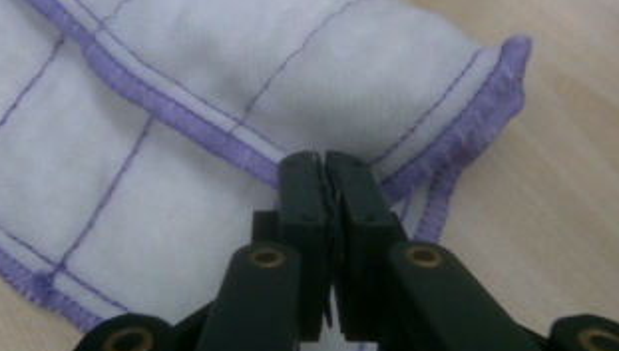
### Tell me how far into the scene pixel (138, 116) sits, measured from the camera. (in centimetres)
12.6 centimetres.

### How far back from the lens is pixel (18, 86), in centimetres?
Around 13.0 centimetres.

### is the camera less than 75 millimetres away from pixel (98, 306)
No

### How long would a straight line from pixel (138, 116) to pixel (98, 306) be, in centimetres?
roughly 5.5 centimetres

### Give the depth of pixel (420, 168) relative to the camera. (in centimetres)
It's 10.0 centimetres away.

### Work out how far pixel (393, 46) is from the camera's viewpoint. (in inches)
It's about 3.9 inches away.

